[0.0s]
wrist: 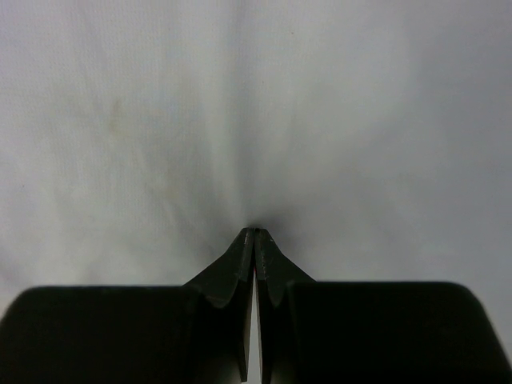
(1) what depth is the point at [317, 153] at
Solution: 13.7 centimetres
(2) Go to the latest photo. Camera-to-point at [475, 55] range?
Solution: 12.1 centimetres
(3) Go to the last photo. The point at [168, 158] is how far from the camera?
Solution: 13.7 centimetres
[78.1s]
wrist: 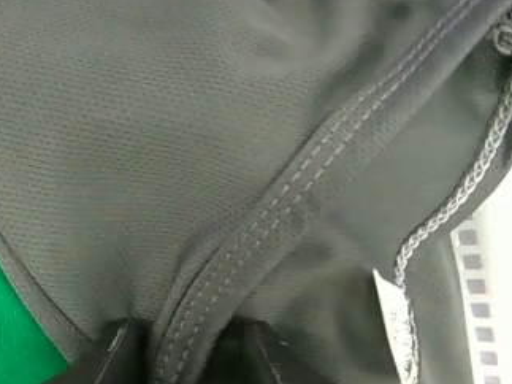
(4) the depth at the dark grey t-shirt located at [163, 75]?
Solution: 12.5 centimetres
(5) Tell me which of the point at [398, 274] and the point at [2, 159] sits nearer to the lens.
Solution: the point at [2, 159]
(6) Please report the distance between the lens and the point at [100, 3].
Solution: 13.0 centimetres
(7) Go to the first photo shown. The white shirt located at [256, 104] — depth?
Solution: 12.8 centimetres
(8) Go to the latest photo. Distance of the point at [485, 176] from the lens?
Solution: 16.9 centimetres
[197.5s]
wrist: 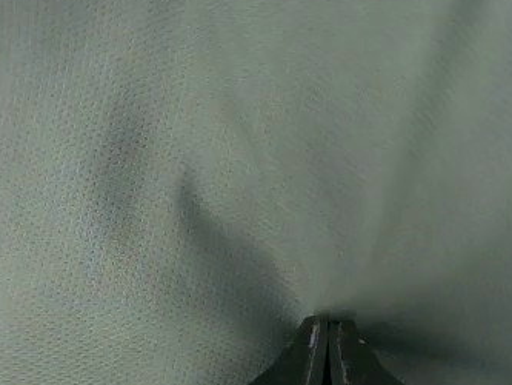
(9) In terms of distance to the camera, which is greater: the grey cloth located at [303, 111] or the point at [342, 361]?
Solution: the grey cloth located at [303, 111]
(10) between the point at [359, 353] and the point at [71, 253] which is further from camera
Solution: the point at [71, 253]
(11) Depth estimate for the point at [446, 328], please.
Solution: 13.2 centimetres
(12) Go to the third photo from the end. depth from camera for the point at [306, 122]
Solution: 13.1 centimetres
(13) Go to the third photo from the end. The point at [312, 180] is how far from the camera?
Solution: 14.2 centimetres
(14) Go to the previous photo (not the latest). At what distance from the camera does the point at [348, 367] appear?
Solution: 14.5 centimetres
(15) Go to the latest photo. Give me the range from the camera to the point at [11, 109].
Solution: 13.5 centimetres
